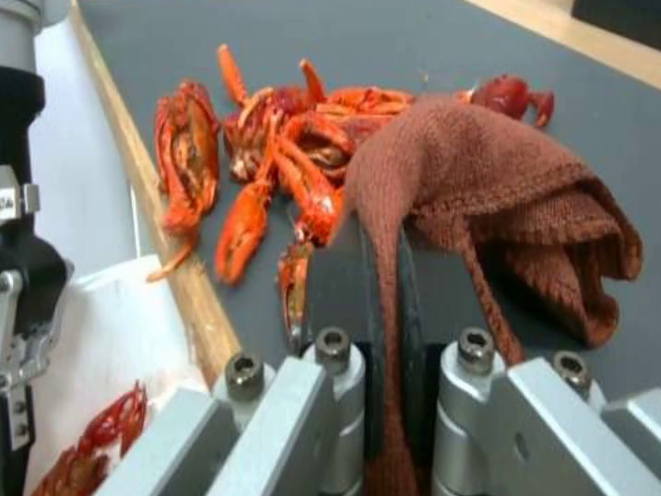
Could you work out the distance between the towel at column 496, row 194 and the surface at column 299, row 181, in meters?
0.090 m.
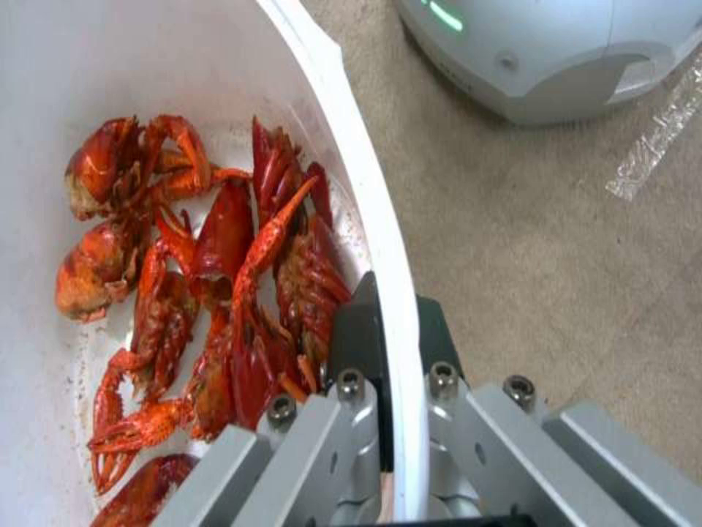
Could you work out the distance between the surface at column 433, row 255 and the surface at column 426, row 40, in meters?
0.281 m.
